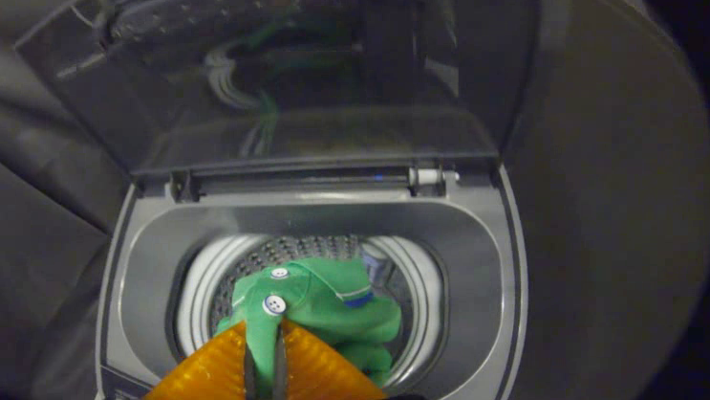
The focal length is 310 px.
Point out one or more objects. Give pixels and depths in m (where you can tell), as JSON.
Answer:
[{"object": "green shirt", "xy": [332, 312]}, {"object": "washing machine", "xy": [489, 273]}, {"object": "raised lid", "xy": [279, 54], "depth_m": 0.158}]

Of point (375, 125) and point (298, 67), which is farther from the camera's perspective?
point (375, 125)

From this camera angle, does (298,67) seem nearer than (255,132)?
Yes

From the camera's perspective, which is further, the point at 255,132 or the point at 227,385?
the point at 255,132

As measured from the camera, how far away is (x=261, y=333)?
110 mm

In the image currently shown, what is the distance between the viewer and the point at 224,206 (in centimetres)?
24.2

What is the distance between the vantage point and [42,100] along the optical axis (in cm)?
35.1

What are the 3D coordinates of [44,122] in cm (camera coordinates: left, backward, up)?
(66.9, -39.7, 21.1)

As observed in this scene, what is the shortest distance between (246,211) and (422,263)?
17.1 centimetres

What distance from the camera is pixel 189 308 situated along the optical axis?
262mm

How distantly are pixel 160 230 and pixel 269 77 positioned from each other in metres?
0.185

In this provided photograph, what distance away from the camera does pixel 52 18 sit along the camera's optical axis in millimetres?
84

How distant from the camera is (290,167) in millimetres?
245

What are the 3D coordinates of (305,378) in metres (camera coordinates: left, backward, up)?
(0.012, -0.087, -0.070)

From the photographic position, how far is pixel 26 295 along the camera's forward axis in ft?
1.468

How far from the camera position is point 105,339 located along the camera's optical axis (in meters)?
0.169

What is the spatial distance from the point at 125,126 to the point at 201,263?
0.179m

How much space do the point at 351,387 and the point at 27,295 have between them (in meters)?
1.015
